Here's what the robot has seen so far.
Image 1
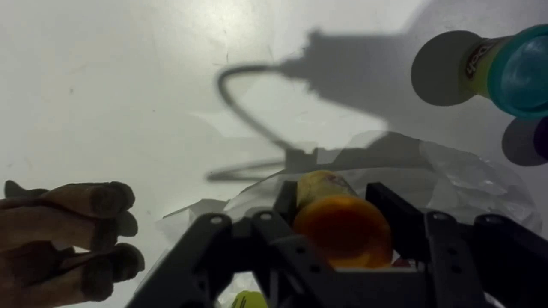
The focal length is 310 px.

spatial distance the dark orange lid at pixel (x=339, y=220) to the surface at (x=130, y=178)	207 millimetres
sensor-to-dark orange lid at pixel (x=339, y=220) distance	138 millimetres
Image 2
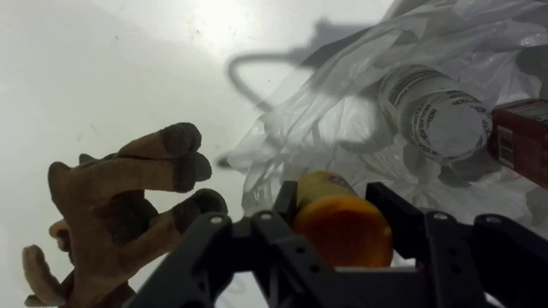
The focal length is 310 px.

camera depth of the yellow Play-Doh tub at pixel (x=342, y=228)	133 millimetres
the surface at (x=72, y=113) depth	277 millimetres
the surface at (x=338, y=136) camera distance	266 millimetres
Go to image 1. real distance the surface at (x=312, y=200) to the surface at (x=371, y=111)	123 millimetres
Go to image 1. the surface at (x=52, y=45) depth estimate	240 millimetres
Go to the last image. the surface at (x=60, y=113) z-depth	278 millimetres
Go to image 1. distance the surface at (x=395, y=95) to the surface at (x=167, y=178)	199 millimetres
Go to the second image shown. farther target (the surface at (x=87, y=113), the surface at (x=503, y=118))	the surface at (x=87, y=113)
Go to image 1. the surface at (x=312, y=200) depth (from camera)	149 millimetres
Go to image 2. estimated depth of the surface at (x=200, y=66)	256 millimetres
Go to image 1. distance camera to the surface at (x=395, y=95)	237 millimetres
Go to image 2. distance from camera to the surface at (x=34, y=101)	275 millimetres
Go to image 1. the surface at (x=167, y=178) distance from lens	273 millimetres
